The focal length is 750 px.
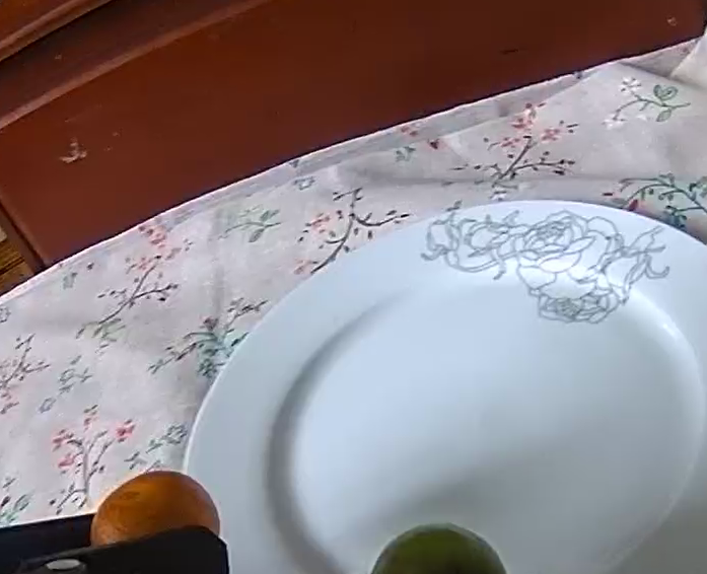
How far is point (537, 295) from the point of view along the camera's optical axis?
0.888ft

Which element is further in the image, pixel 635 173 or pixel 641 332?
pixel 635 173

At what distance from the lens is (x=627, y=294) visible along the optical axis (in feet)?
0.829

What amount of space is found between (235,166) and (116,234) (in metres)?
0.082

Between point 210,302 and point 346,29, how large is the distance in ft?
0.474

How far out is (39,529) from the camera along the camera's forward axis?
175mm

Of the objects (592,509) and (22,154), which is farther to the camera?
(22,154)

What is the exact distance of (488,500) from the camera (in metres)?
0.213

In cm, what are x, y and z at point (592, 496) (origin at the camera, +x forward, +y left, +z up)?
(20.1, -6.8, -5.9)

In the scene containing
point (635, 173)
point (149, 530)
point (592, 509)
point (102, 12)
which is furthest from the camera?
point (102, 12)

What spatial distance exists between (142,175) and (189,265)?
0.061 metres

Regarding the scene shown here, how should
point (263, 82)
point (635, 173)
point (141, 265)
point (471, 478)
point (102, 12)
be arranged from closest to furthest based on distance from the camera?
1. point (471, 478)
2. point (635, 173)
3. point (102, 12)
4. point (263, 82)
5. point (141, 265)

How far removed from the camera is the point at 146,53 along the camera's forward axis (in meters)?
0.350

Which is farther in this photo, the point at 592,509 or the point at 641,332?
the point at 641,332

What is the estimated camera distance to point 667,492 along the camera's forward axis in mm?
191

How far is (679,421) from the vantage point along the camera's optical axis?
0.208 metres

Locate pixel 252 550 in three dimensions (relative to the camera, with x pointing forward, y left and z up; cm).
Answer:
(22.1, 3.2, -8.0)

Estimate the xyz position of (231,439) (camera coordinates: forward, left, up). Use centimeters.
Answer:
(26.1, 4.3, -5.3)

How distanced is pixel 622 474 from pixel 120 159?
300 mm

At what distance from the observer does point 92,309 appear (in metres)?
0.391

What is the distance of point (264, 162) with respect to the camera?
39.6 centimetres

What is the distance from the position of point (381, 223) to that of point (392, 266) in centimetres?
4.0

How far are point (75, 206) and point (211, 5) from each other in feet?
0.456
